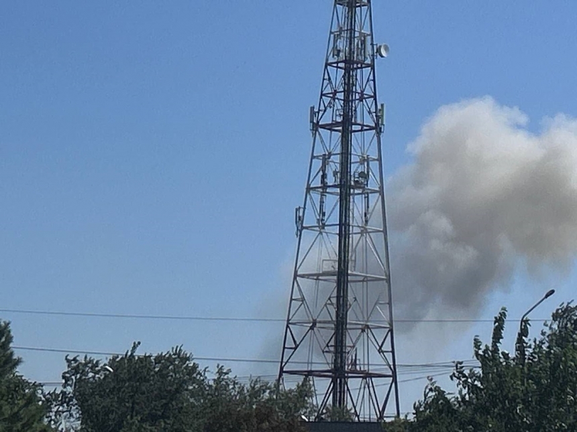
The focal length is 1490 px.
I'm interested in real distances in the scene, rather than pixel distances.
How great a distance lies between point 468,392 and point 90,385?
2784 centimetres

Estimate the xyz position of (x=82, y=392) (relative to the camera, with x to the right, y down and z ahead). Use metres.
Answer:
(-8.93, 7.67, 64.56)

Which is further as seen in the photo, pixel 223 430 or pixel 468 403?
pixel 223 430

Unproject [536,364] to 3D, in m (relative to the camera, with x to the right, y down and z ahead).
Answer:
(6.65, 3.98, 40.00)

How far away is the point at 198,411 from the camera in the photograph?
65125 millimetres

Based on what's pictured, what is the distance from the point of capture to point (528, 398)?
38.8 metres

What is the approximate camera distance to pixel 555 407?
125ft

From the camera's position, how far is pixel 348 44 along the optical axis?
72062 millimetres

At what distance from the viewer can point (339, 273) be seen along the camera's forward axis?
7062 cm

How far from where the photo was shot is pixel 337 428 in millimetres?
64250

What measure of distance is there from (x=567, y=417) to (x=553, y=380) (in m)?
1.15

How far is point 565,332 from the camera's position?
4559cm

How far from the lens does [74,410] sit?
66.4m

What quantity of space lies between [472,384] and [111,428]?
2624cm

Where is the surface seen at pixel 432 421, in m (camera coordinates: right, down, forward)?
(3.99, 5.70, 41.31)

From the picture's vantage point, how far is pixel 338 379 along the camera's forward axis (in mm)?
71188

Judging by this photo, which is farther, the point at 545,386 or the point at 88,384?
the point at 88,384

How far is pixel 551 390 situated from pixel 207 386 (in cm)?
3448

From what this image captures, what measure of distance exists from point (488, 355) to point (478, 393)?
55.6 inches

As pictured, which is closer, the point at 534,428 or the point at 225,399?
the point at 534,428

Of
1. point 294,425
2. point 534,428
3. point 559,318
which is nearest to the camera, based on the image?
point 534,428

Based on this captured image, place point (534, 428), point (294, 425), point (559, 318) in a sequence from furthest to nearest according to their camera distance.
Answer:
1. point (559, 318)
2. point (294, 425)
3. point (534, 428)

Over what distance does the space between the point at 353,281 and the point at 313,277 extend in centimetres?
193
